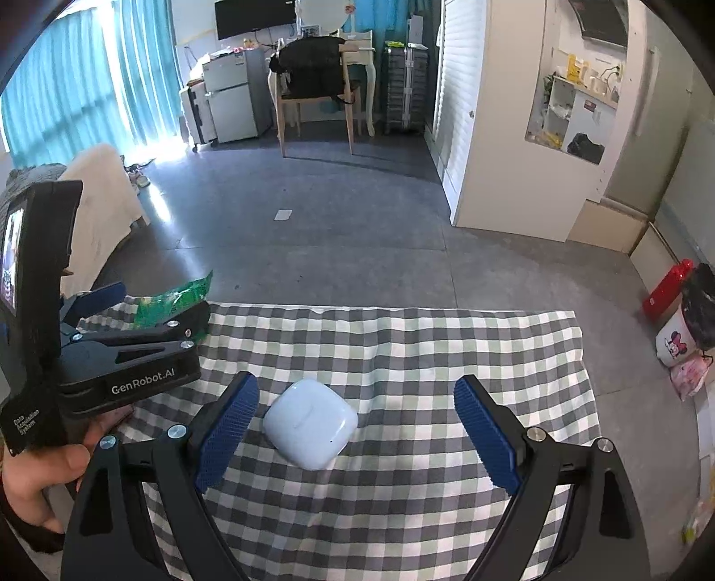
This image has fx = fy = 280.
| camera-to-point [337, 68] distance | 42 in. |
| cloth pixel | [402, 339] |
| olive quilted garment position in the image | No olive quilted garment in this image. |
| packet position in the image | [174, 299] |
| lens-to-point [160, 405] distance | 6 in. |
